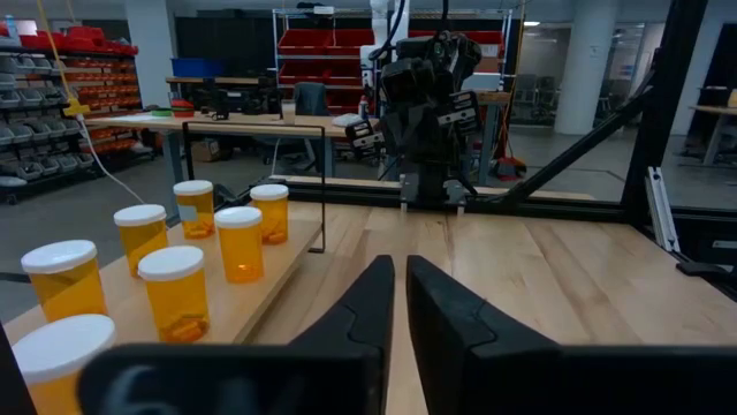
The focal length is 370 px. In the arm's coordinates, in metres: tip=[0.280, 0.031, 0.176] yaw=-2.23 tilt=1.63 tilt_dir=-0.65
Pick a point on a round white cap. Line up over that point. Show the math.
Round white cap: at (173, 263)
Spot straight below the gripper: below the picture
Gap right in the picture ≈ -0.156 m
Gap up in the picture ≈ 0.150 m
Picture right, in the arm's axes = (cos(yaw), sin(yaw)) = (cos(-2.23), sin(-2.23)) = (-0.612, -0.790)
Picture up, in the arm's axes = (-sin(yaw), cos(yaw)) = (0.790, -0.612)
Move = gap right * picture right + gap up * picture up = -0.156 * (-0.612, -0.790) + 0.150 * (0.790, -0.612) = (0.214, 0.031) m
Target = tip + move = (0.280, 0.031) + (0.214, 0.031) = (0.494, 0.062) m
Distance to move = sqrt(0.214^2 + 0.031^2) = 0.216 m
Already lined up (within 0.02 m)? 0.216 >= 0.02, so no
